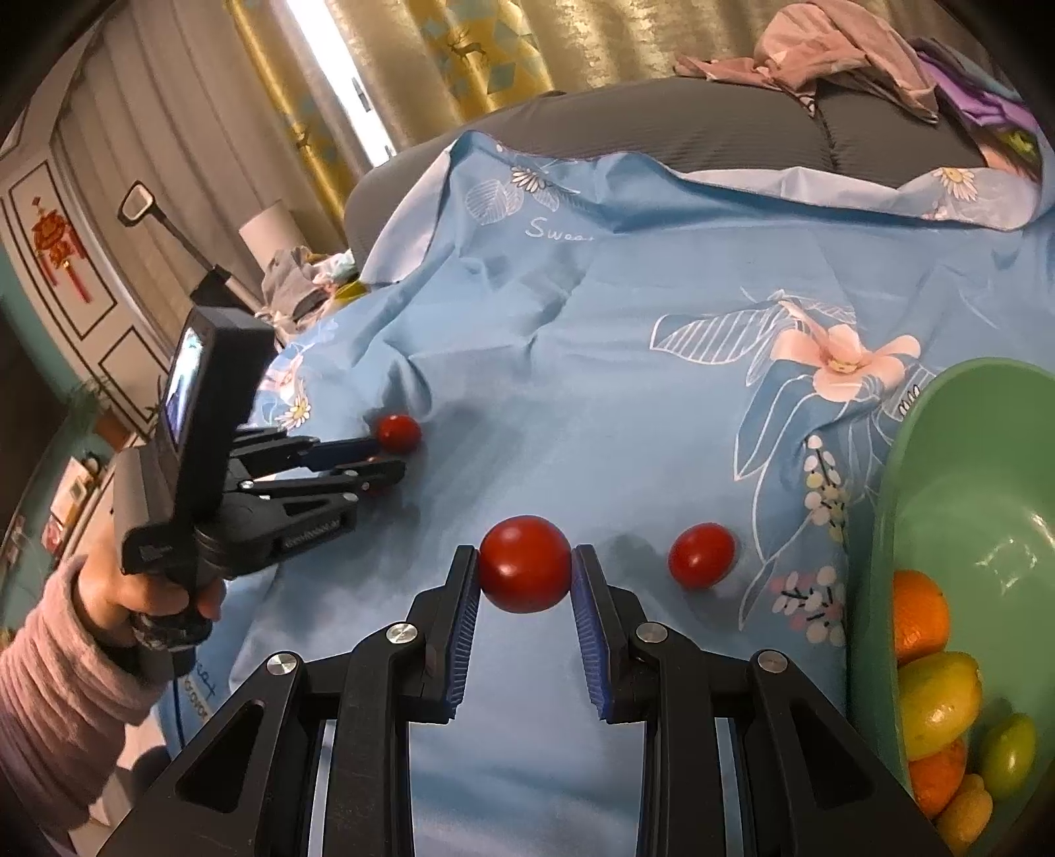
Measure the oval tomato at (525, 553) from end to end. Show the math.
Physical size ≈ 2.9 cm
Edge pixels: (525, 515), (525, 612)
Size in the image = 612 − 515 = 97 px
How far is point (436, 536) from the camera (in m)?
0.228
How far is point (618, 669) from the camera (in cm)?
7.0
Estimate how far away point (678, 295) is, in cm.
29.5
